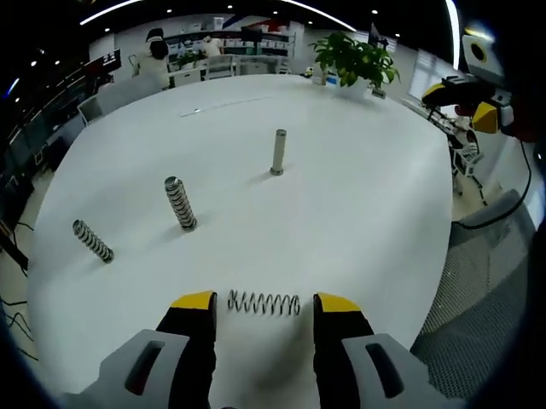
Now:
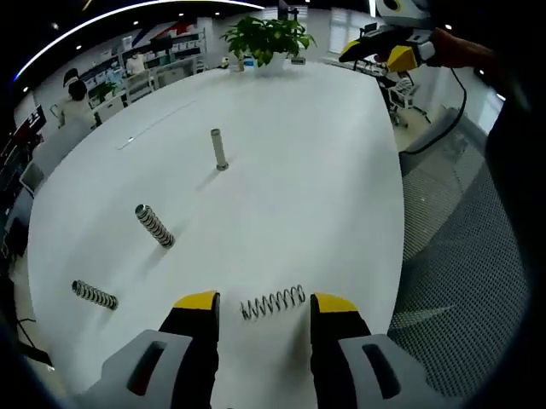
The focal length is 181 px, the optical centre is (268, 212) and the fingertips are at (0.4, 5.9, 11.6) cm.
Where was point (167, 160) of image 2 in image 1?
[223, 144]
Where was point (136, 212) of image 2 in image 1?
[166, 183]
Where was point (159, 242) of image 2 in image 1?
[179, 222]
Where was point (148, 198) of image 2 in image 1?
[187, 173]
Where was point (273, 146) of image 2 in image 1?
[334, 168]
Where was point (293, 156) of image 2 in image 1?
[351, 186]
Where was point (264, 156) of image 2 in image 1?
[321, 175]
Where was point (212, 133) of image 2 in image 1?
[278, 133]
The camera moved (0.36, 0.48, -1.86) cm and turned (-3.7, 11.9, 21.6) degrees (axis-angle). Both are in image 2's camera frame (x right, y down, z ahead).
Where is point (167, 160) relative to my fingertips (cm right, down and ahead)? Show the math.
Match in image 1: (223, 144)
Lens distortion: too large to triangulate
Estimated depth ≈ 25.8 cm
Right of the camera ≈ -16.8 cm
Down from the camera ≈ -8.7 cm
Offset = (right, down, depth) - fingertips = (-16.8, -8.7, 25.8) - (0.4, 5.9, 11.6) = (-17.2, -14.6, 14.2) cm
Is that point where the fingertips would close? no
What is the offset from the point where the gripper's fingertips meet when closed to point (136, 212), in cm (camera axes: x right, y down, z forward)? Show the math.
Match in image 1: (166, 183)
Lens distortion: too large to triangulate
Estimated depth ≈ 12.3 cm
Right of the camera ≈ -11.1 cm
Down from the camera ≈ 0.0 cm
Offset = (right, down, depth) - fingertips = (-11.1, 0.0, 12.3) - (0.4, 5.9, 11.6) = (-11.5, -5.9, 0.7) cm
Is that point where the fingertips would close? no
